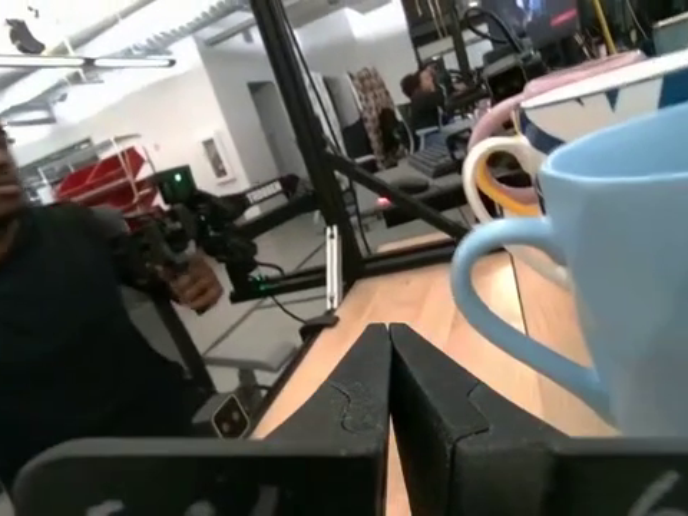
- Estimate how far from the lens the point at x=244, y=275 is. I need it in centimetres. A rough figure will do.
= 93
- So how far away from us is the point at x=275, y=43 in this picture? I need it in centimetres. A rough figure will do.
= 73
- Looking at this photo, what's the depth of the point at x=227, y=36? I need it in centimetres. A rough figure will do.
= 554
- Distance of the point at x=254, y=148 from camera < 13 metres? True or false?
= true
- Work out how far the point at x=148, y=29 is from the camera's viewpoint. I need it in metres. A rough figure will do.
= 5.07
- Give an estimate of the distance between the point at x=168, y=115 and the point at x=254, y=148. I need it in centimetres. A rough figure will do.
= 104
